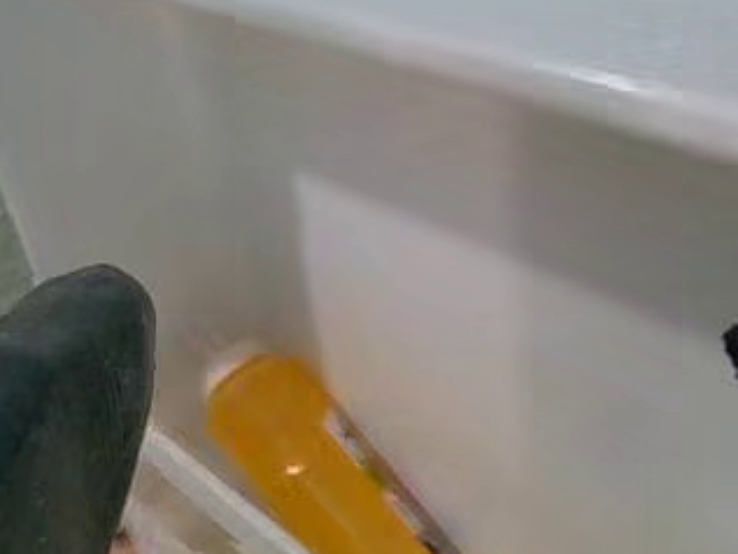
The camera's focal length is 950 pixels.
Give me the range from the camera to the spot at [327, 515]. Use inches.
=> 16.2 in.
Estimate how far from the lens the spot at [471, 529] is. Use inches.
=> 15.7 in.
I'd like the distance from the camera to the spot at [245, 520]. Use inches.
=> 14.6 in.
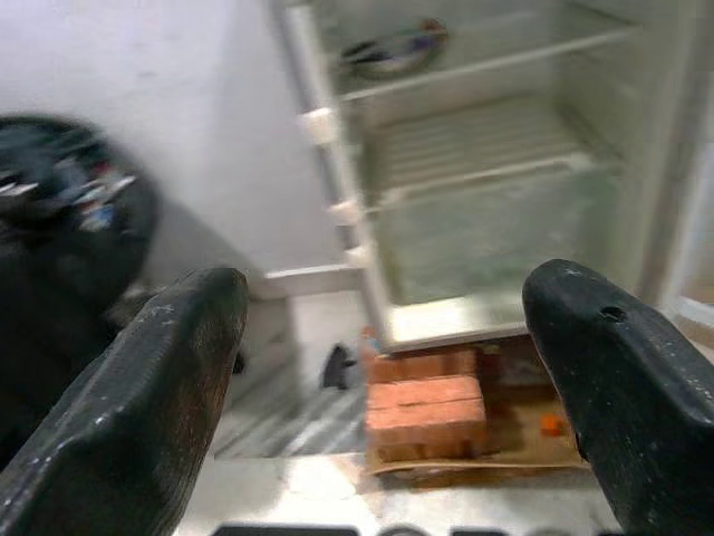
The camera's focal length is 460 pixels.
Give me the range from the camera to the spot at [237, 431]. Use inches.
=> 41.0 in.
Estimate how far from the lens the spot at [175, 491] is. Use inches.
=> 2.7 in.
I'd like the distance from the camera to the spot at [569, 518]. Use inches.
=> 30.4 in.
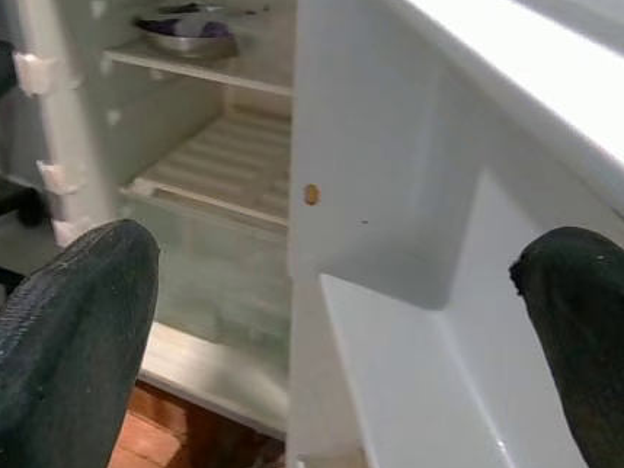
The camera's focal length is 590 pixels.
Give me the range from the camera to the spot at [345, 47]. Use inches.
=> 12.7 in.
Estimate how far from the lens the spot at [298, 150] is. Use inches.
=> 14.4 in.
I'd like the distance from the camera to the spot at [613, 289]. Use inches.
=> 3.1 in.
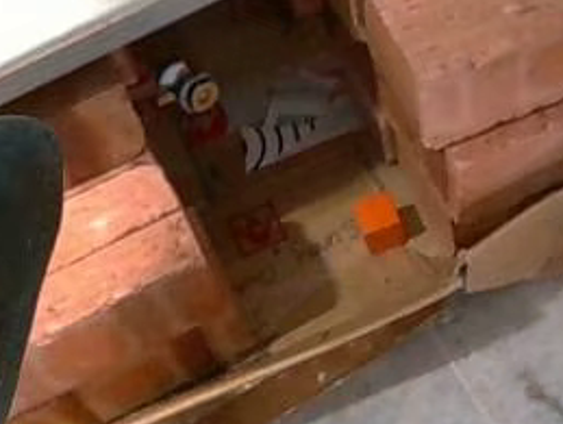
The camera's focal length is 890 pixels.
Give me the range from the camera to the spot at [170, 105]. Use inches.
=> 30.1 in.
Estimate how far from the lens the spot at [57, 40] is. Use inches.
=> 20.0 in.
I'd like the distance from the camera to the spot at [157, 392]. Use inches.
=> 24.5 in.
